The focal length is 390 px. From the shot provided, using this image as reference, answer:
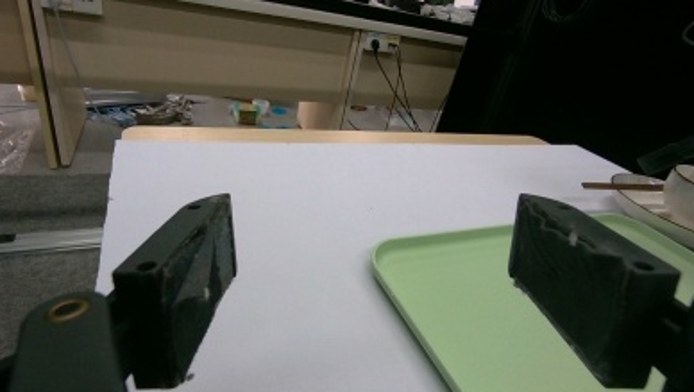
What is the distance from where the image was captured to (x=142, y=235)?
0.311 m

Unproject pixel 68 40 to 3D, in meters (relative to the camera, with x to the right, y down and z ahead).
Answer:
(-1.011, -0.566, 1.382)

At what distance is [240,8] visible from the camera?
1.489m

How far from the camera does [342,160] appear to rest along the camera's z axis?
0.502 m

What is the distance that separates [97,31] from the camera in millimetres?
1398

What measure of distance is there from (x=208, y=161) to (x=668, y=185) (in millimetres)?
550

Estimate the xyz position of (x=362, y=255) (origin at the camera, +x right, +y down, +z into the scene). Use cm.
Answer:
(1.4, 5.3, 35.0)

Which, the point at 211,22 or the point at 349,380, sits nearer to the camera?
the point at 349,380

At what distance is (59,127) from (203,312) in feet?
5.892

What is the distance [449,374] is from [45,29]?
67.30 inches

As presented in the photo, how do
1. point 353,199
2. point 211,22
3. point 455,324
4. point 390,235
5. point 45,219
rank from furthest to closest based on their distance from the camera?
1. point 211,22
2. point 45,219
3. point 353,199
4. point 390,235
5. point 455,324

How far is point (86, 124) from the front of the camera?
1.886 m

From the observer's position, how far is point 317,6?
160.1 centimetres

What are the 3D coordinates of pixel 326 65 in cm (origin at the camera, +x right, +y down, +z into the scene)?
(-9.6, -60.9, 179.8)

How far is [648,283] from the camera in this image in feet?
0.225

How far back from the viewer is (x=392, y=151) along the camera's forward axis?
56.1 cm

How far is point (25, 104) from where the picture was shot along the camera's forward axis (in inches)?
73.43

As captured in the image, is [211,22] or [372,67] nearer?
[211,22]

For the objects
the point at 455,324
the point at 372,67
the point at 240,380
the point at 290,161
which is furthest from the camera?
the point at 372,67

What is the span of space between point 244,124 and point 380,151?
1942mm

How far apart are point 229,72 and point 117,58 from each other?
1.392 feet

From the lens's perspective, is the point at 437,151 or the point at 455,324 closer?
the point at 455,324

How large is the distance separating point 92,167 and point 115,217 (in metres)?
1.537
